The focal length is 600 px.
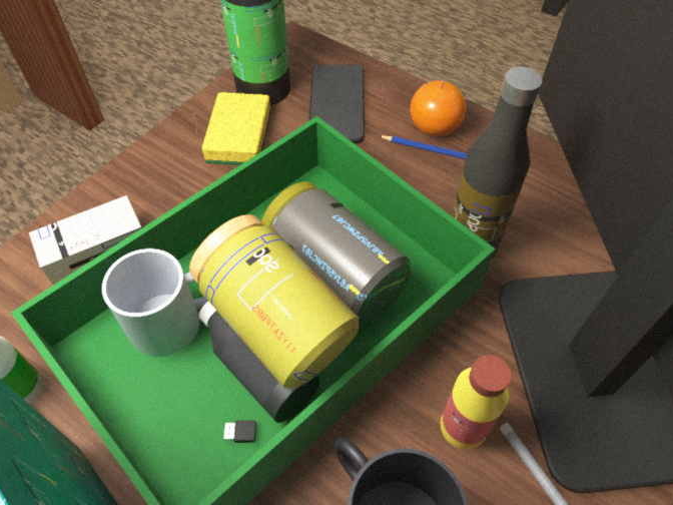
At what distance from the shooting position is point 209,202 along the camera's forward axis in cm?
64.6

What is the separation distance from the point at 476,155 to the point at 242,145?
0.305 m

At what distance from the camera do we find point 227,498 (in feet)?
1.563

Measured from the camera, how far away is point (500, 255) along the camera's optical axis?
0.678m

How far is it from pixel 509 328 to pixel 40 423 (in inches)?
17.10

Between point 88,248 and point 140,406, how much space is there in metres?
0.176

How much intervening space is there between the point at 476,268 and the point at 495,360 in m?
0.133

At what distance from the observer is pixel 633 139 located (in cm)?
50.6

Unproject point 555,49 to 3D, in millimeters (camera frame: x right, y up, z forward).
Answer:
(231, 215, 637)

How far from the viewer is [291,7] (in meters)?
2.460

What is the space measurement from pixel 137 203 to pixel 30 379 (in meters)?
0.242

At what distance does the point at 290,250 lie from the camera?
1.694ft

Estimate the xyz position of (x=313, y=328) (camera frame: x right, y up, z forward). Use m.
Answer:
(-0.018, -0.059, 0.471)

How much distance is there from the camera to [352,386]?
1.742 feet

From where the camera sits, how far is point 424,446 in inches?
21.85

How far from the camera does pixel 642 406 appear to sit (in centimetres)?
56.7

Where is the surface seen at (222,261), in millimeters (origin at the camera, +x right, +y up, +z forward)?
(-94, -7, 493)
